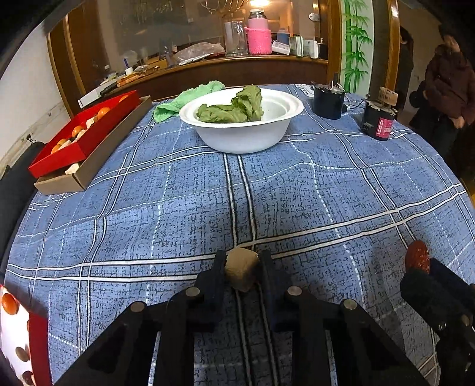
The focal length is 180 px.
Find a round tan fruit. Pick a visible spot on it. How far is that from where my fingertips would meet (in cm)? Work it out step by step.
Where the fingertips would meet: at (238, 258), depth ≈ 13.1 cm
Round tan fruit: at (241, 267), depth ≈ 10.1 cm
Ahead = object depth − fingertip depth = 10.1 − 13.1 = -3.0 cm
Right of the fingertips ≈ 0.2 cm
Down from the fingertips ≈ -0.2 cm
Total distance = √(ahead² + right² + down²) = √((-3.0)² + 0.2² + (-0.2)²) = 3.0 cm
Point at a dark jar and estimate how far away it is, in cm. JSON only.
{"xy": [380, 122], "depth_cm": 20.2}
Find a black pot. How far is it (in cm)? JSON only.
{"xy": [328, 101], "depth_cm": 24.6}
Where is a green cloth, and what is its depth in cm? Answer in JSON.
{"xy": [184, 99], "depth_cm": 31.9}
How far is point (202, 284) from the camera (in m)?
0.088
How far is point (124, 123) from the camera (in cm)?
28.8
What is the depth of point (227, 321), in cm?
10.2
